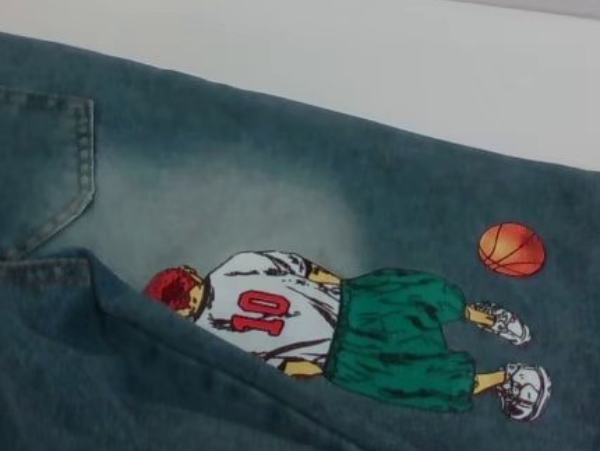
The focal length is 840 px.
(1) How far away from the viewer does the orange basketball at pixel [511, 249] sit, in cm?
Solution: Around 35.5cm.
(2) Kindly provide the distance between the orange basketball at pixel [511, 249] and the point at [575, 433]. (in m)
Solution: They're about 0.080m apart.
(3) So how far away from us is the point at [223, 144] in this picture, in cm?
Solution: It's roughly 39.2cm from the lens.
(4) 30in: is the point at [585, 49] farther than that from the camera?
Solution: No
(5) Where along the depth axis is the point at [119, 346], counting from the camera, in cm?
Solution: 32.2cm from the camera.
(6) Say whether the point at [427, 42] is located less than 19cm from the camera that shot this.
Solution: No
